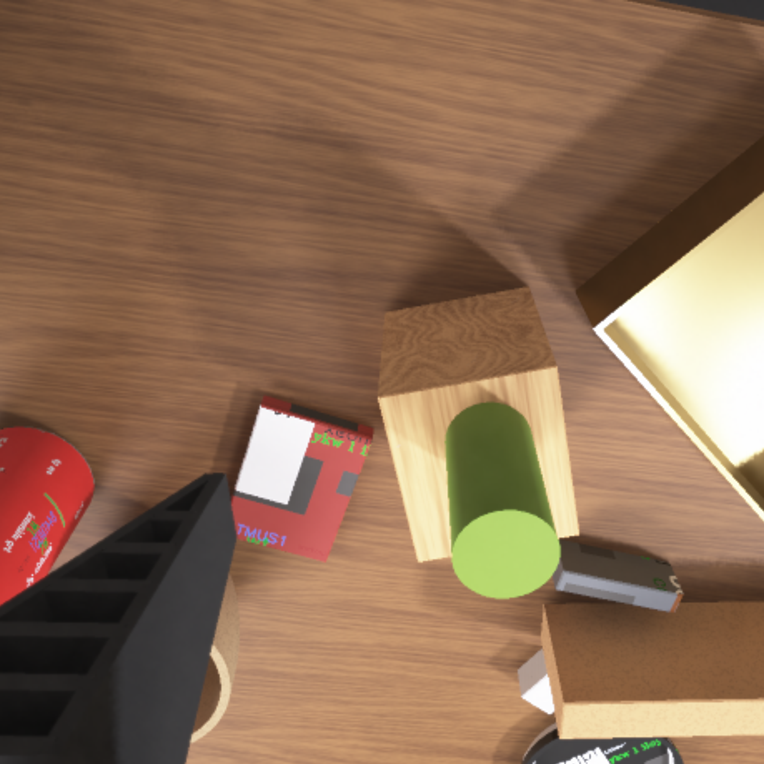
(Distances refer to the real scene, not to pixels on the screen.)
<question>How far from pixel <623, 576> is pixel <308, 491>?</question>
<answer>6.0 inches</answer>
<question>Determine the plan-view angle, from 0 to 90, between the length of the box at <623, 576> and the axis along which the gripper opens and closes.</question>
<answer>15°</answer>
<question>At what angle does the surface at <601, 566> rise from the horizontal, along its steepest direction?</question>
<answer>90°</answer>
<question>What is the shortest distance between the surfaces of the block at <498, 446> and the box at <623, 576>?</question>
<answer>2.3 inches</answer>
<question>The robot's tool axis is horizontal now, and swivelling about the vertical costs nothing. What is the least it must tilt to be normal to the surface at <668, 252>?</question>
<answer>0°</answer>
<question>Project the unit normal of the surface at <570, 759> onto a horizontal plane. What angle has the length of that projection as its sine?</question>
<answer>0°</answer>
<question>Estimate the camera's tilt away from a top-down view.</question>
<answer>26°</answer>
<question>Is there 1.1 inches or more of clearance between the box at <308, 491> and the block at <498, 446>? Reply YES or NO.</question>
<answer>NO</answer>
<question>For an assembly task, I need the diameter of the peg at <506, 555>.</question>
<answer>1.2 inches</answer>
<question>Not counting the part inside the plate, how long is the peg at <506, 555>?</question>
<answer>2.6 inches</answer>
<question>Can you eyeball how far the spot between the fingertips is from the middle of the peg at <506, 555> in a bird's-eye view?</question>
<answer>3.2 inches</answer>
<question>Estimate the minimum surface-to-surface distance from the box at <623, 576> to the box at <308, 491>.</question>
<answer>4.0 inches</answer>
